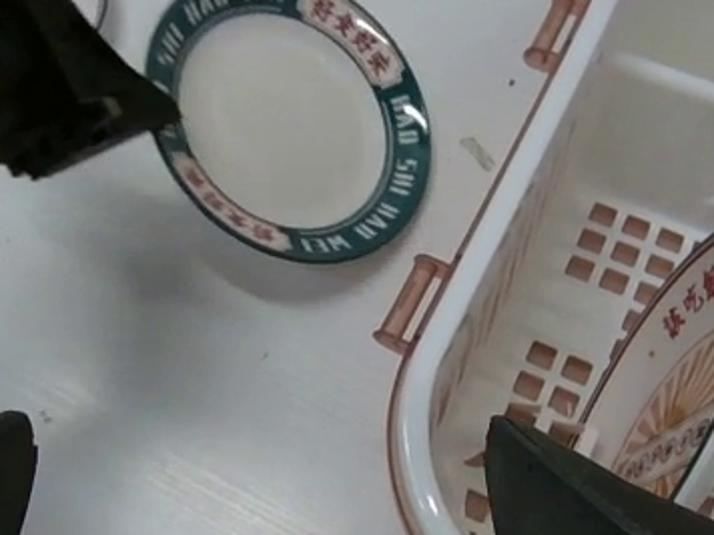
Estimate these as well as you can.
Q1. From the jaws, how far left or right is the small round white blue-rimmed plate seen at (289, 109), in inches? Use signs: + is right.
A1. +0.2

